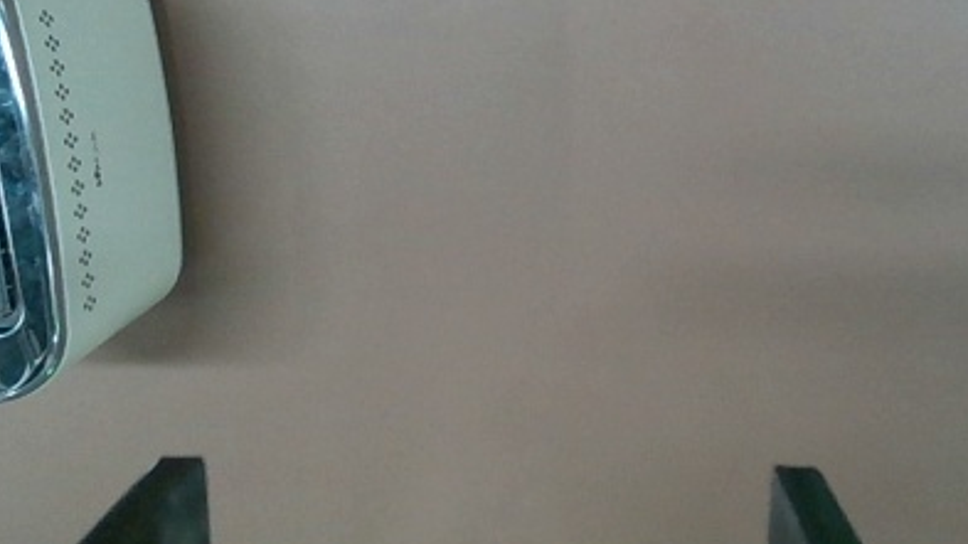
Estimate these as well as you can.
Prompt: For the TCP to reach the toaster at pixel (3, 67), what translation is needed in the TCP frame (inches)?
Response: 10.5 in left, 3.2 in up and 12.7 in forward

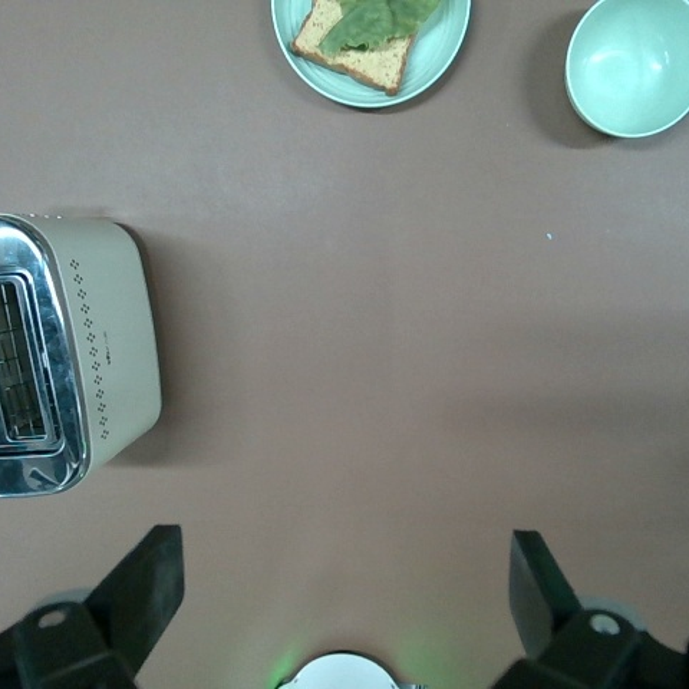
Prompt: For the TCP to reach the toaster at pixel (48, 290), what translation is needed in the TCP frame (inches)?
Response: 10.6 in left, 3.4 in up and 12.0 in forward

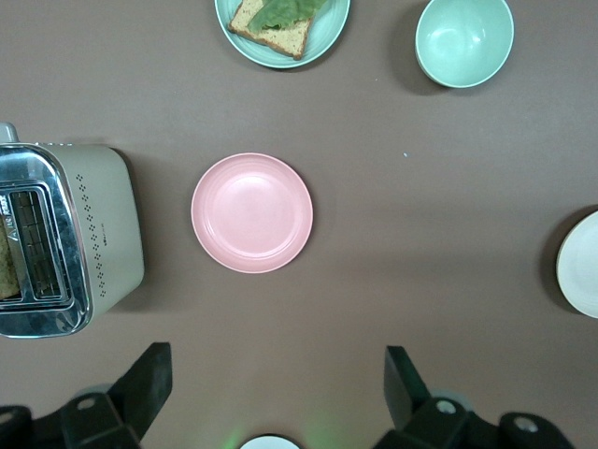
Prompt: For the TCP to reach the toaster at pixel (67, 201), what translation is needed in the TCP frame (inches)?
Response: 10.9 in left, 2.8 in up and 11.1 in forward

